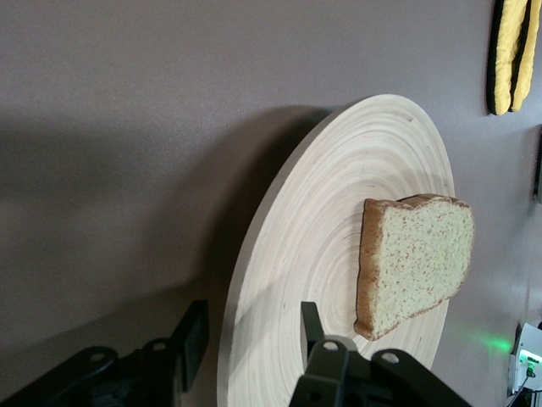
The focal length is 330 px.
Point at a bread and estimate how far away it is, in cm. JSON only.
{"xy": [417, 237], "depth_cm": 28.2}
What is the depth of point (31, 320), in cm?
12.9
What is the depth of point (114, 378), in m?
0.106
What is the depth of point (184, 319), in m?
0.139
